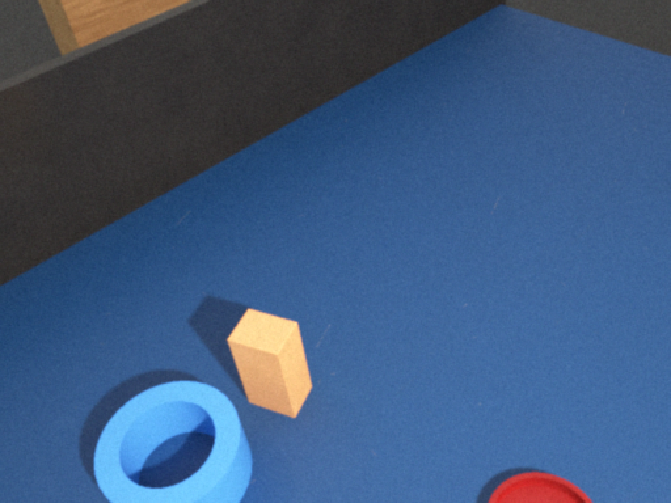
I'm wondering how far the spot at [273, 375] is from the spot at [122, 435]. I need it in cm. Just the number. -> 12.8
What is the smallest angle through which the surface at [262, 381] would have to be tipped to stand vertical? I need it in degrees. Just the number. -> 0
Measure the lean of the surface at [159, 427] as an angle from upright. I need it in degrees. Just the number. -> 0
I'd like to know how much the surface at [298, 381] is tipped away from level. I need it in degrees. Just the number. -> 90
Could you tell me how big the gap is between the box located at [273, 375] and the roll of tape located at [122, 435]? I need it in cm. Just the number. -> 2.4
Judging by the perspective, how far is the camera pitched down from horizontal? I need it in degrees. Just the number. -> 44
